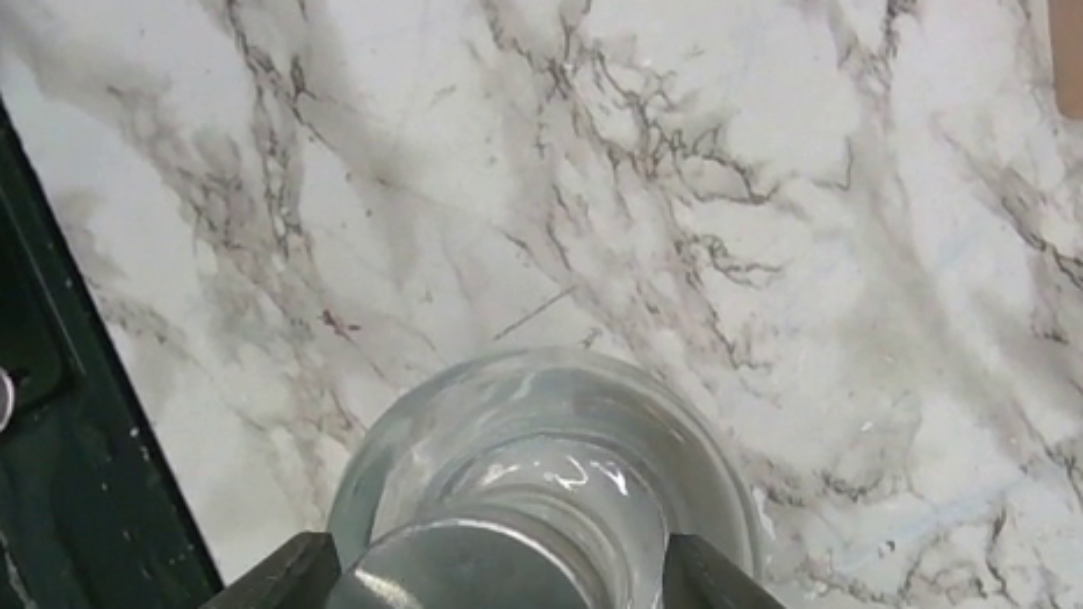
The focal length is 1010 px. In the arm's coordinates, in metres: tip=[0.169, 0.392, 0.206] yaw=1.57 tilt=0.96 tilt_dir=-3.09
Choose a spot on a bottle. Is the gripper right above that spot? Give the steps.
Bottle: at (489, 559)
Spot straight below the gripper: (504, 555)
Error right in the image: about 0.003 m
Error up in the image: about 0.001 m
Image right, in the arm's axes = (cos(yaw), sin(yaw)) = (cos(1.57), sin(1.57)) = (0.001, 1.000)
Image up, in the arm's axes = (-sin(yaw), cos(yaw)) = (-1.000, 0.001)
Move = error right * image right + error up * image up = 0.003 * (0.001, 1.000) + 0.001 * (-1.000, 0.001) = (-0.001, 0.003) m
New position = tip + move = (0.169, 0.392) + (-0.001, 0.003) = (0.168, 0.395) m
Length of the move = sqrt((-0.001)^2 + 0.003^2) = 0.003 m
Lined up (within 0.02 m)? 0.003 < 0.02, so yes
